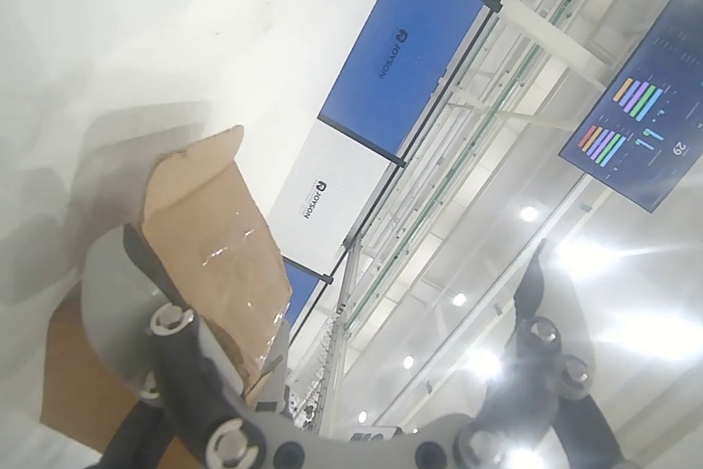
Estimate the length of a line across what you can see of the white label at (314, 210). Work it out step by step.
True span: about 134.5 cm
Endpoints: (289, 257), (353, 140)
Span in pixels = sqrt((353 - 289)^2 + (257 - 140)^2) = 133 px
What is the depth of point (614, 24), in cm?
356.3
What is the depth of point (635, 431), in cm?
382.8
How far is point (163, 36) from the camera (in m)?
0.105
